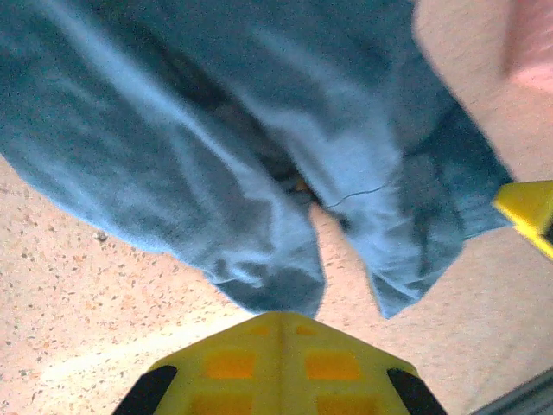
According to the wrist camera, the blue cloth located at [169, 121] sits relative to the claw's center line at 3.8 cm up.
The along-axis distance from the fingertips to the blue cloth works out to 8.5 cm.
The off-center distance of the blue cloth from the gripper centerline is 5.1 cm to the left.
